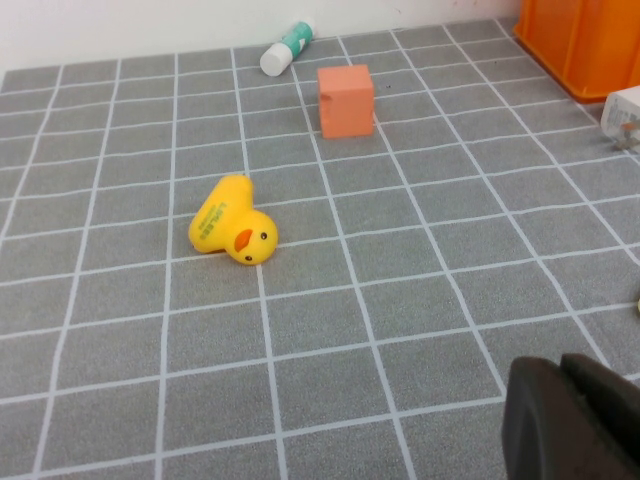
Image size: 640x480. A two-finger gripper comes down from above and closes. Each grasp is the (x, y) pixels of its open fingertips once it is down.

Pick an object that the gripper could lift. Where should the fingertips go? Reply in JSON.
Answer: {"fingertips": [[304, 116], [385, 111]]}

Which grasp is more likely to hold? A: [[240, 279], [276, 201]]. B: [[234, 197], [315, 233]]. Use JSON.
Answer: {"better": "A", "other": "slips"}

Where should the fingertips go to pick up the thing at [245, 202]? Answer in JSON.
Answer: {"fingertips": [[173, 252], [295, 231]]}

